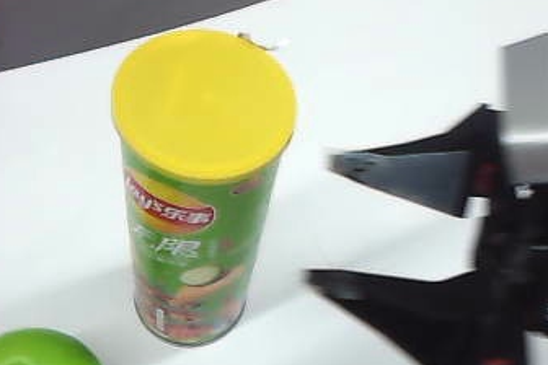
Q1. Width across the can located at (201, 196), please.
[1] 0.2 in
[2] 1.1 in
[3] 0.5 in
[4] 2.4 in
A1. [4]

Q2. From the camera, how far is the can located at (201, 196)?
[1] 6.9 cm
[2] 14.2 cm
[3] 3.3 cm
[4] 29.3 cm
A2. [4]

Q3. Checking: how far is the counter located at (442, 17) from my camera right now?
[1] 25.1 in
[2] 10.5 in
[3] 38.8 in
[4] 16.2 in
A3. [1]

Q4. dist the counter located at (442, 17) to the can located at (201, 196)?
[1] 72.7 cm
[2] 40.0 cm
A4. [2]

